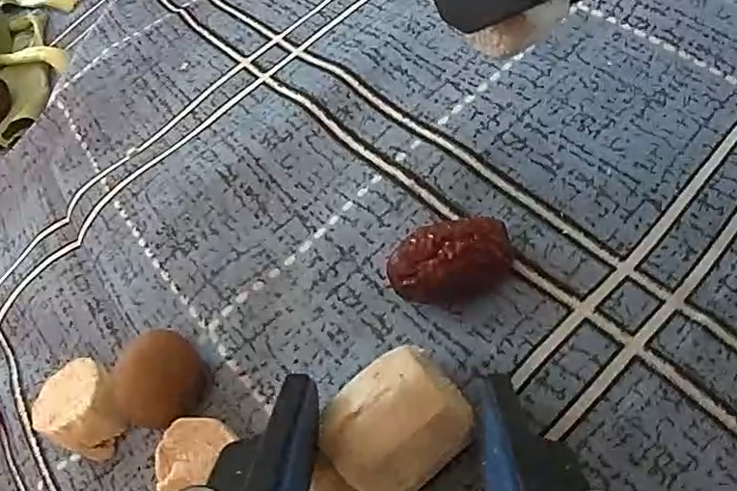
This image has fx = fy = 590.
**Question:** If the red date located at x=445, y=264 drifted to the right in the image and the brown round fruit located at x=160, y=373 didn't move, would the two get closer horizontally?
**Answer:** No.

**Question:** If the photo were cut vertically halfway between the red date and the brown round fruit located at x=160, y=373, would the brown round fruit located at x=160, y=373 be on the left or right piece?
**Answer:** Left.

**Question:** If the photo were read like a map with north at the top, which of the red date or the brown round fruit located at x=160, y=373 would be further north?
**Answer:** The red date.

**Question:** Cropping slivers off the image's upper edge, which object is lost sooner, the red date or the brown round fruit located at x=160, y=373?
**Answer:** The red date.

